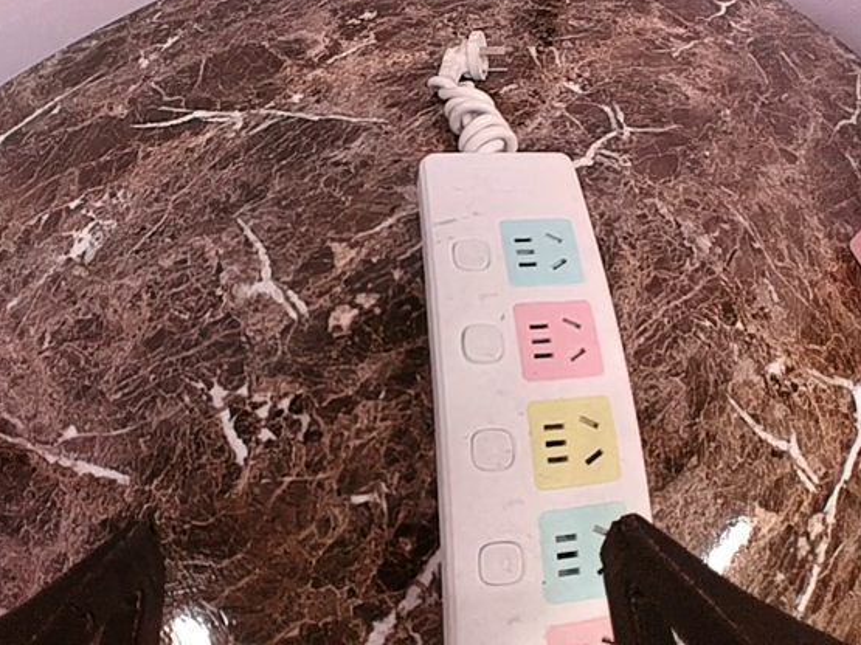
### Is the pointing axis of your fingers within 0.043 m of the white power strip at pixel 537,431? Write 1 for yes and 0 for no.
0

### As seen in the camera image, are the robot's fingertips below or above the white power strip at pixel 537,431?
below

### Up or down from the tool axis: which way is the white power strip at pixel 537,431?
down

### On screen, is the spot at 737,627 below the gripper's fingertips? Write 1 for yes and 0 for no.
1

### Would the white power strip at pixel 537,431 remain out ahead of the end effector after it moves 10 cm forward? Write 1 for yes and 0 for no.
0

